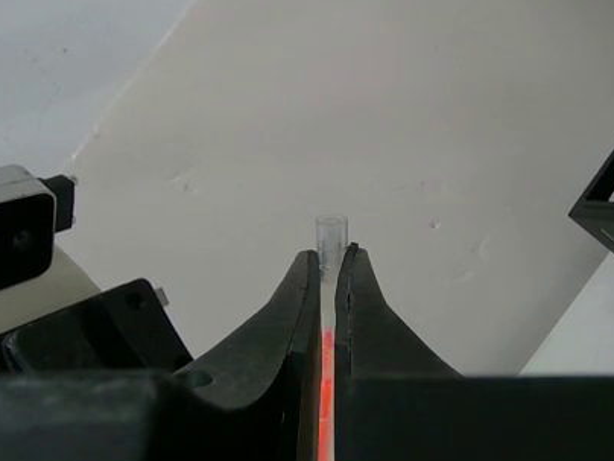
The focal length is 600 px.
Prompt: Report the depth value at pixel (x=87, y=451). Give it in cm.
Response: 3.3

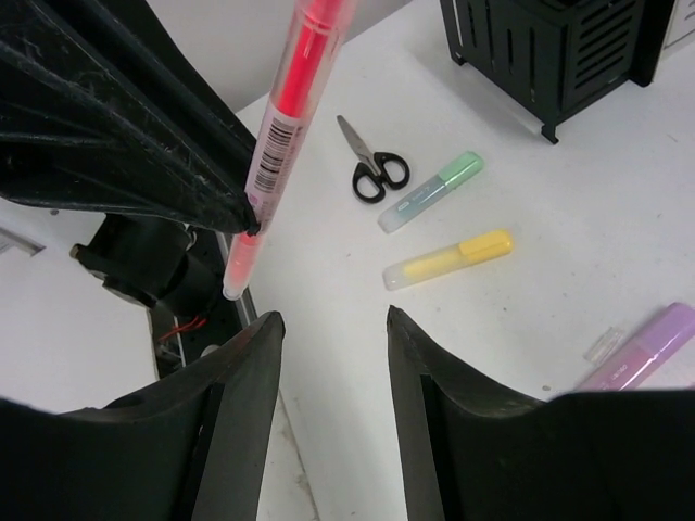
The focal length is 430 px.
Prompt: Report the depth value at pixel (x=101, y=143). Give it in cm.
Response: 11.1

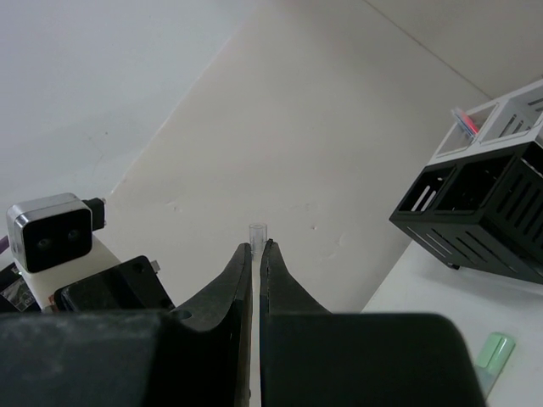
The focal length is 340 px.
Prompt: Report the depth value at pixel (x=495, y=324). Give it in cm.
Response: 39.3

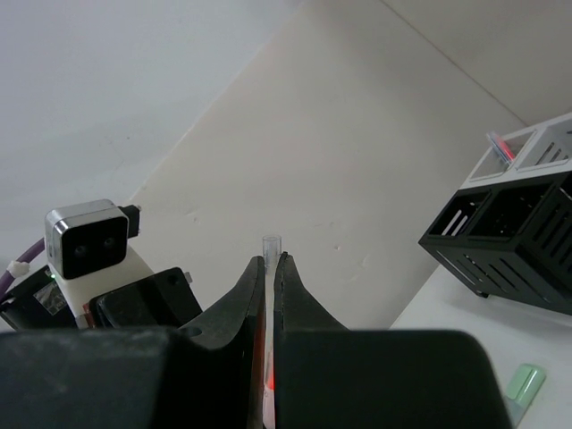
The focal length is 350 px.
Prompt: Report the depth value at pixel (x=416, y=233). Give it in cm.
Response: 72.6

